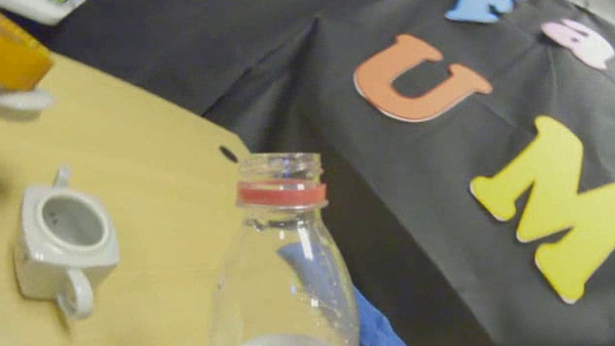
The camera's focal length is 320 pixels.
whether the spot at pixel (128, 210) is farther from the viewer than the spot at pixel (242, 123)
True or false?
false
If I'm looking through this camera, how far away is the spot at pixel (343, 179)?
29.4 inches
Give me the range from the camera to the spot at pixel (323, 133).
33.0 inches
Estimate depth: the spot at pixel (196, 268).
13.1 inches
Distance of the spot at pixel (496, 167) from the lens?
24.2 inches
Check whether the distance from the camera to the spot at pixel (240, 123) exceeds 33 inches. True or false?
true
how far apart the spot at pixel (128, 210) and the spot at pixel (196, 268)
4.5 inches
